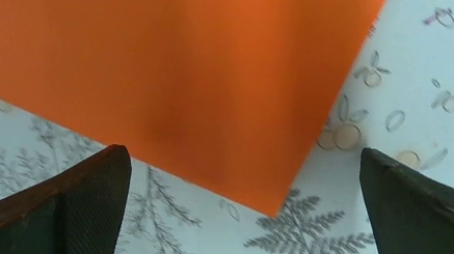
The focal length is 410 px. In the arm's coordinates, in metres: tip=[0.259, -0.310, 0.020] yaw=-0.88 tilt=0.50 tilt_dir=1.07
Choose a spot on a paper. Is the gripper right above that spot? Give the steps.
Paper: pixel (176, 7)
Where the gripper would land: (248, 142)
Error right in the image: about -0.025 m
Error up in the image: about 0.051 m
Image right, in the arm's axes = (cos(yaw), sin(yaw)) = (cos(-0.88), sin(-0.88)) = (0.637, -0.771)
Image up, in the arm's axes = (-sin(yaw), cos(yaw)) = (0.771, 0.637)
Move = error right * image right + error up * image up = -0.025 * (0.637, -0.771) + 0.051 * (0.771, 0.637) = (0.023, 0.052) m
Goal = tip + move = (0.259, -0.310) + (0.023, 0.052) = (0.282, -0.258) m
Distance to move = sqrt(0.023^2 + 0.052^2) = 0.057 m
Lined up (within 0.02 m)? 0.057 >= 0.02, so no
